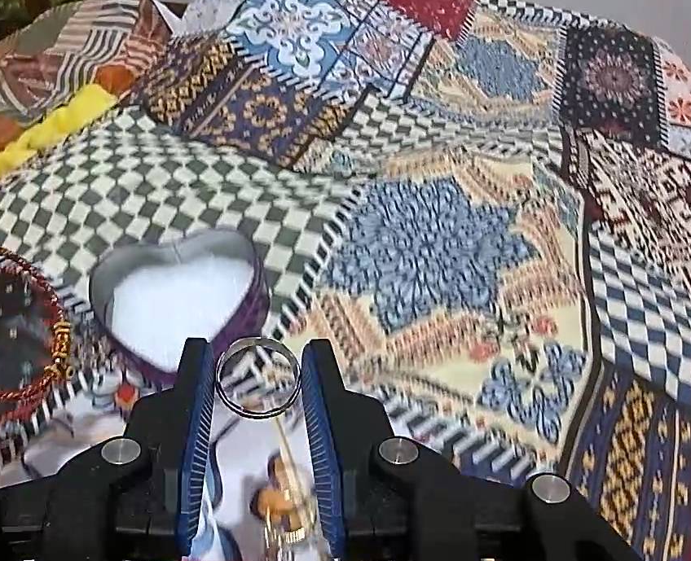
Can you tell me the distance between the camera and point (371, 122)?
47.6cm

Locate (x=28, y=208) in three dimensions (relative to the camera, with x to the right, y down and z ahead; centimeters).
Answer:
(-23.5, -5.1, 32.0)

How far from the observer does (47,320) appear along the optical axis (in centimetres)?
27.4

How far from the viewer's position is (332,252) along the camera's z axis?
31.0 cm

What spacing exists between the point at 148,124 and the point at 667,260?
48.2cm

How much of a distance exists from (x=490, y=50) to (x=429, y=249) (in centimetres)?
42.1

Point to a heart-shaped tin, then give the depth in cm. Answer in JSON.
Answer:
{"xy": [177, 301], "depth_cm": 26.9}

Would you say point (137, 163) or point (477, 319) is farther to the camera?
point (137, 163)

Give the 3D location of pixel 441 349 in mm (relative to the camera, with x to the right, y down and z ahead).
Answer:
(50, 36, 255)

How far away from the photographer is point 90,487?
0.066 metres

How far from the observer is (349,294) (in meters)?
0.296

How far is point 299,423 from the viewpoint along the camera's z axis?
0.217 m

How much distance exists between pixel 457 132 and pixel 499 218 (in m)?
0.163

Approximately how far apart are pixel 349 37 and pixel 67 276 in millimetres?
390

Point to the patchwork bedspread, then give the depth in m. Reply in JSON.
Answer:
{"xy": [470, 215], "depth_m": 0.338}

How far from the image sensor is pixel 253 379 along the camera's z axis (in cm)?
26.2

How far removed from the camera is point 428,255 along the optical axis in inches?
12.34

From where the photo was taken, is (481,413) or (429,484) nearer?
(429,484)

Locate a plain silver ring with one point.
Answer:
(256, 374)

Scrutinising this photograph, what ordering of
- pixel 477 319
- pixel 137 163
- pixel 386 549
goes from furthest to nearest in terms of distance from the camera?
pixel 137 163 > pixel 477 319 > pixel 386 549
